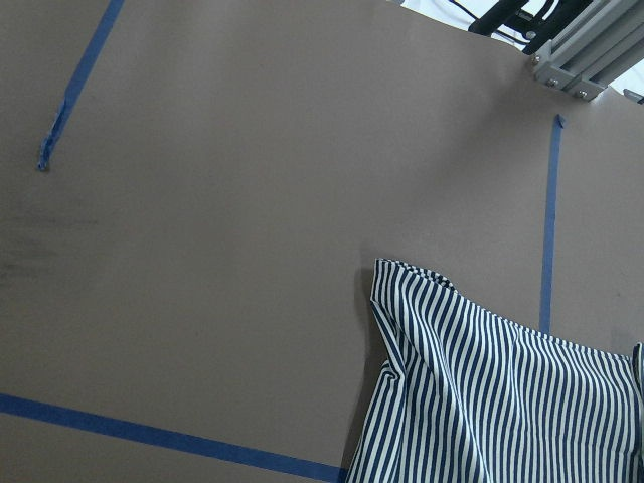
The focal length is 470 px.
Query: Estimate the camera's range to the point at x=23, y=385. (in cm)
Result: About 28.0 centimetres
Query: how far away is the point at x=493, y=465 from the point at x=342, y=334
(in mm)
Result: About 143 millimetres
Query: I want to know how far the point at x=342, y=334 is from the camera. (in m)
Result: About 0.339 metres
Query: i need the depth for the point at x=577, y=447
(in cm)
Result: About 35.6 centimetres
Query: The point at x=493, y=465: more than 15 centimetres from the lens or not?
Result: Yes
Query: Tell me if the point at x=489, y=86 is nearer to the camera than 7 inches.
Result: No
